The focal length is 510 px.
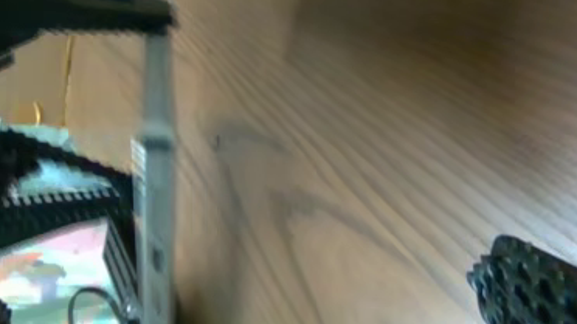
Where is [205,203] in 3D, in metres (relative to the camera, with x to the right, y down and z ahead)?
(-0.065, 0.032, 0.387)

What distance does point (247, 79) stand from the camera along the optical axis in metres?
0.331

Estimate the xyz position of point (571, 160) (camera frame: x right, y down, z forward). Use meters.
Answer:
(0.089, -0.001, 0.176)

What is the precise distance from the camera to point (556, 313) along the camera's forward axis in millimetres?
84

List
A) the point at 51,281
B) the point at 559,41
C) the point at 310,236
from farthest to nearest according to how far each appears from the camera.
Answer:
the point at 51,281, the point at 310,236, the point at 559,41

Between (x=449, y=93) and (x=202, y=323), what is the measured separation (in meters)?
0.277

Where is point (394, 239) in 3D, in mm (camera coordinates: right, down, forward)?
(46, 34, 238)

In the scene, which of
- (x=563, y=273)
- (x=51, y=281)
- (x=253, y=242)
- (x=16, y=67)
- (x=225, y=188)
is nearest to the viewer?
(x=563, y=273)

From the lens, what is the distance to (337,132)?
0.865ft

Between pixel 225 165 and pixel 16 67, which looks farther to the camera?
pixel 16 67

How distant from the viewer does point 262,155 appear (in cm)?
32.1

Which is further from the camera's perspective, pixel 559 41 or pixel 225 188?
pixel 225 188

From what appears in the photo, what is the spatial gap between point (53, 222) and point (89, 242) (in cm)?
87.9

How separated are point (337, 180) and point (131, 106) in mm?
329

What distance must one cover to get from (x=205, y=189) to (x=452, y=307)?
0.216m

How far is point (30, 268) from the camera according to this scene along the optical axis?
0.962 meters

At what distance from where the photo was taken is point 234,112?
1.135ft

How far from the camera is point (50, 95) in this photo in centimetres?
76.9

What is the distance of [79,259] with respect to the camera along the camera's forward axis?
1005 millimetres

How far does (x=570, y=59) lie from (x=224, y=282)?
267 mm

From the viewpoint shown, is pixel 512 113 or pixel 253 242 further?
pixel 253 242

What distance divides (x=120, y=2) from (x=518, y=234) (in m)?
0.159

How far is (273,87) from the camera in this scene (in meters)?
0.308
